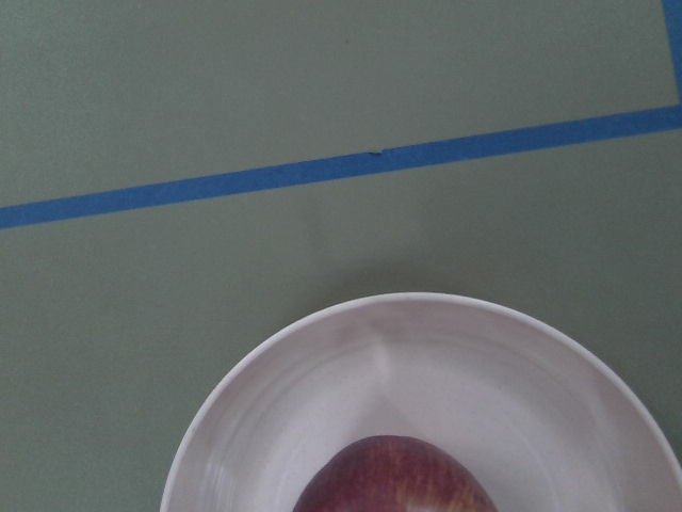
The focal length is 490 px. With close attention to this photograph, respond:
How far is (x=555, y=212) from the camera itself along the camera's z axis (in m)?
0.19

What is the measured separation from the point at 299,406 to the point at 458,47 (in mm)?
151

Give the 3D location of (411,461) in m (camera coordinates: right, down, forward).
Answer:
(0.020, 0.057, 0.139)

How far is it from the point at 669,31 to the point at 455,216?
104mm

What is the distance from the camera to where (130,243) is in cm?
20.3

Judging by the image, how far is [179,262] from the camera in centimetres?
20.1

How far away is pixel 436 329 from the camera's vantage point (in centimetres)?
17.9

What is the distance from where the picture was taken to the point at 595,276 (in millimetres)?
186

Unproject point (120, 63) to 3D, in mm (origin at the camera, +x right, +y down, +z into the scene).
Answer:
(-90, -80, 202)

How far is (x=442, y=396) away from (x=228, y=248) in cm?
10.1

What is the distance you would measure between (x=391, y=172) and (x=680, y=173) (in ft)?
0.35

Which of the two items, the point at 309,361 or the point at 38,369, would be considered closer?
the point at 309,361

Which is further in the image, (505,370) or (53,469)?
(53,469)

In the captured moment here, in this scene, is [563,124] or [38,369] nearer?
[563,124]

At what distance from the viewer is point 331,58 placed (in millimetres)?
194

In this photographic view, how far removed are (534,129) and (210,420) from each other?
0.539 ft

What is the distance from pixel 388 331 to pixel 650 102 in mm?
130

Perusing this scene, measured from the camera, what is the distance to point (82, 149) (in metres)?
0.20

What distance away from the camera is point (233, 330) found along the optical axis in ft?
0.65

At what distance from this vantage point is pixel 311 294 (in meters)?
0.20

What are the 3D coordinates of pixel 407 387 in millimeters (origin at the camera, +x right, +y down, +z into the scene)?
(25, 48, 185)
